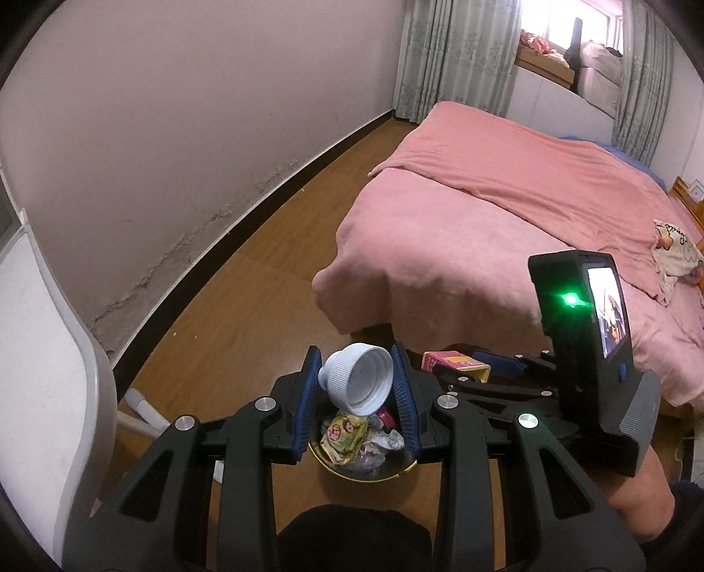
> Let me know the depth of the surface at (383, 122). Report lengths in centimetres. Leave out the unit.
211.2
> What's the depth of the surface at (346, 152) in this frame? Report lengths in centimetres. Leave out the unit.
161.0
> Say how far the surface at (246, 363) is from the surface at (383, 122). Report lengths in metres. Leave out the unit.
2.276
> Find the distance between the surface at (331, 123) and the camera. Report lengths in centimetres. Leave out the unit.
131.4
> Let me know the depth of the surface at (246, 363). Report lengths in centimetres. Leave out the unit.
69.0
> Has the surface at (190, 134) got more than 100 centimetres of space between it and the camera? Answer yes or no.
no
